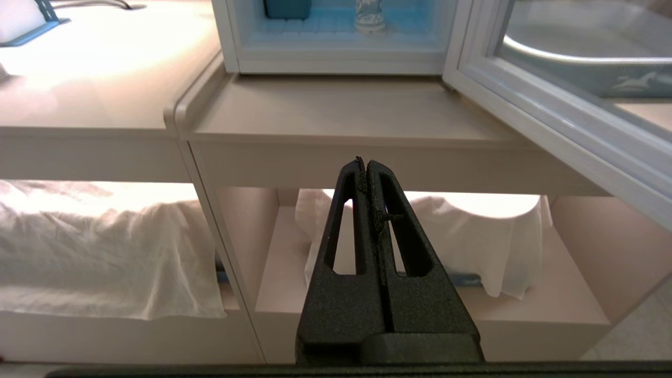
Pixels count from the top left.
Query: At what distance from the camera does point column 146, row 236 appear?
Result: I'd estimate 75.8 cm.
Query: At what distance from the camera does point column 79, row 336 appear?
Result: I'd estimate 90.6 cm.
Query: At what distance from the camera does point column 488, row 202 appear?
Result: I'd estimate 69.8 cm.
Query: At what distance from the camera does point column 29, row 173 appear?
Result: I'd estimate 51.3 cm.
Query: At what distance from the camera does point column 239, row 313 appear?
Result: I'd estimate 80.6 cm.
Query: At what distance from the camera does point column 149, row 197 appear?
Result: I'd estimate 76.8 cm.
